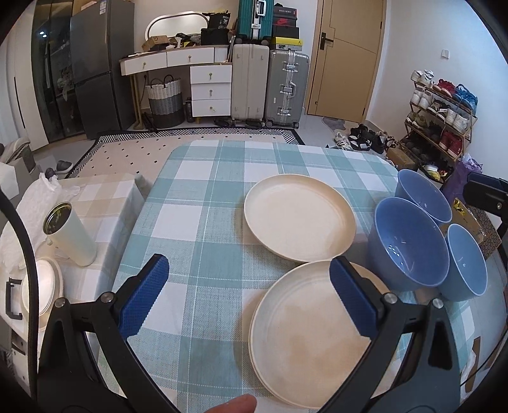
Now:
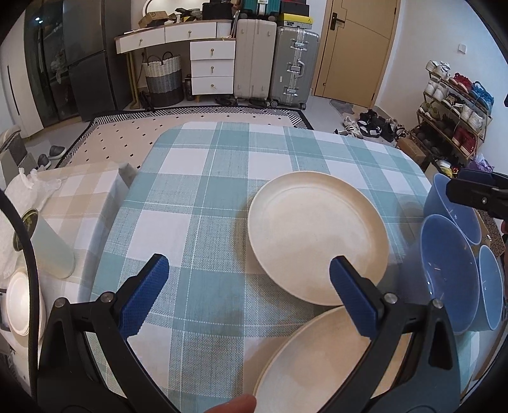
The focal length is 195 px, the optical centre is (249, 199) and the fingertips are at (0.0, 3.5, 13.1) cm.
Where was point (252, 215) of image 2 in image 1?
[247, 204]
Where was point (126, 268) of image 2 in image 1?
[151, 244]
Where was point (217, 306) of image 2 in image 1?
[222, 267]
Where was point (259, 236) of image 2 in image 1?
[252, 218]
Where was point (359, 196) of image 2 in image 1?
[333, 192]
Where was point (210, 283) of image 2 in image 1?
[216, 251]
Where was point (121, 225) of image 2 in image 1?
[146, 214]
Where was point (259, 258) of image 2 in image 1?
[253, 233]
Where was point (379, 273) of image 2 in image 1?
[347, 244]
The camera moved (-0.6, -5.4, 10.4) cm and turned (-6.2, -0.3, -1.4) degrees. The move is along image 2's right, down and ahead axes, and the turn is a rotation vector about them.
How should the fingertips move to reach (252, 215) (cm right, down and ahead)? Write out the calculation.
In image 1: (247, 204)
Lens distortion: small
Corrected for the turn = (247, 204) rotated by (6.2, 0.3, 1.4) degrees = (248, 183)
Disparity in y = 183 − 215 = -32 px
Pixels from centre = 183 − 199 = -16 px
Depth = (focal length × move down − pixels from centre × move ahead) ÷ disparity = (195 × (-5.4) − (-16) × 10.4) ÷ (-32) = (-1053 − (-166.4)) ÷ (-32) = -886.6 ÷ (-32) = 27.7 cm
Right of the camera = (x − centre x) × depth ÷ focal length = (252 − 249) × 27.7 ÷ 195 = 0.4 cm
Down from the camera = (y − centre y) × depth ÷ focal length = (215 − 199) × 27.7 ÷ 195 = 2.3 cm
Offset = (right, down, depth) − fingertips = (0.4, 2.3, 27.7) − (0.0, 3.5, 13.1) = (0.4, -1.2, 14.6) cm
Between the fingers? no
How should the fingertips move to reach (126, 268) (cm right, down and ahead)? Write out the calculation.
In image 1: (151, 244)
Lens distortion: too large to triangulate
Depth ≈ 22.1 cm
Right of the camera ≈ -17.2 cm
Down from the camera ≈ 9.7 cm
Offset = (right, down, depth) − fingertips = (-17.2, 9.7, 22.1) − (0.0, 3.5, 13.1) = (-17.2, 6.2, 9.0) cm
Between the fingers? no
